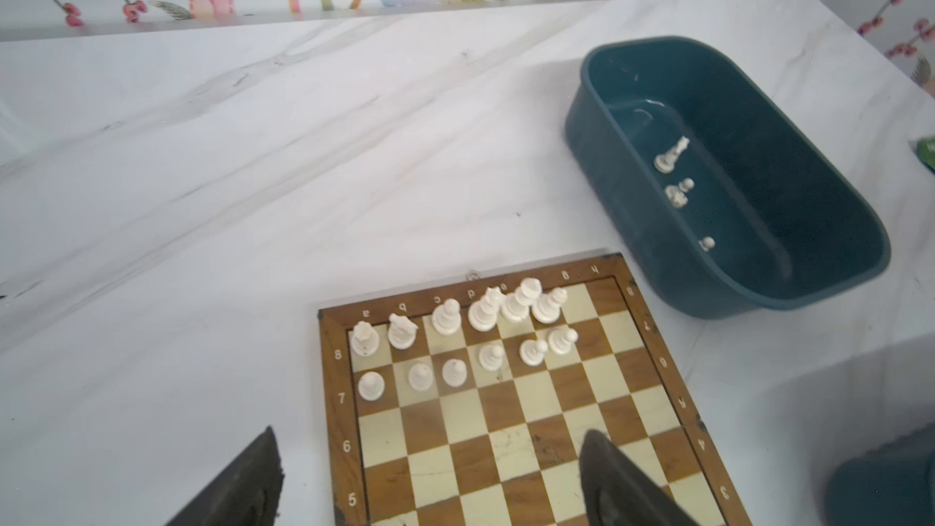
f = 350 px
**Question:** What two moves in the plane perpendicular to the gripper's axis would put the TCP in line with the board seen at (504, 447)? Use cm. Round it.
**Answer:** Right by 5 cm, down by 11 cm.

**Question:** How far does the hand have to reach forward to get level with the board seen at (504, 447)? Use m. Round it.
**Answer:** About 0.08 m.

